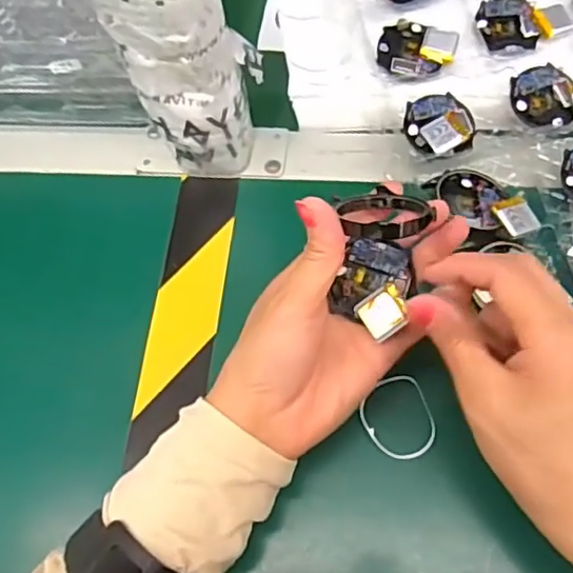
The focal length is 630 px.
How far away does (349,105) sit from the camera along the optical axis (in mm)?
402

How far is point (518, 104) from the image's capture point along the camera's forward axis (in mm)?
373

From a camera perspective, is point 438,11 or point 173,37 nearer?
point 173,37

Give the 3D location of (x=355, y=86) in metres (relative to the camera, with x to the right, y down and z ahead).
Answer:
(0.046, -0.129, 0.399)

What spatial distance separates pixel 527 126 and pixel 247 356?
23.0 centimetres

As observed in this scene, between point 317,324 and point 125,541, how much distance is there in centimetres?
12.0

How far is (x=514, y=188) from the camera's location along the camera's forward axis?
364 millimetres

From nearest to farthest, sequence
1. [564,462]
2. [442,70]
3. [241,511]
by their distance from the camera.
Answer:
1. [564,462]
2. [241,511]
3. [442,70]

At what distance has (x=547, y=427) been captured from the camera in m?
0.24

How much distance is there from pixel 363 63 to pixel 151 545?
30.3 centimetres

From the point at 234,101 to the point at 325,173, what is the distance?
0.08 m

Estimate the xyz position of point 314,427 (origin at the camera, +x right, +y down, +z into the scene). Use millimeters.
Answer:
(14, 64, 285)

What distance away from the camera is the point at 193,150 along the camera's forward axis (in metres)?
0.39

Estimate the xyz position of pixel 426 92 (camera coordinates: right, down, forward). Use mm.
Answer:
(89, -123, 385)

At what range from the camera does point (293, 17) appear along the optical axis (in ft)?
1.40

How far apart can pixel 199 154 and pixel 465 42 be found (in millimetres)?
184

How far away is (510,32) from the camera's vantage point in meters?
0.40

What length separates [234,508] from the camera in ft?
0.91

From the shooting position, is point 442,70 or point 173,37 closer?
point 173,37

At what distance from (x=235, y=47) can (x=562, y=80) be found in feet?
0.66

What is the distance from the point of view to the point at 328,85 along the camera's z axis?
40.5cm

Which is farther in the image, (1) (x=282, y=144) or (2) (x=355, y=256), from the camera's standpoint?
(1) (x=282, y=144)

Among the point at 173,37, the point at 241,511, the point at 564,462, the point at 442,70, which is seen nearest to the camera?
the point at 564,462
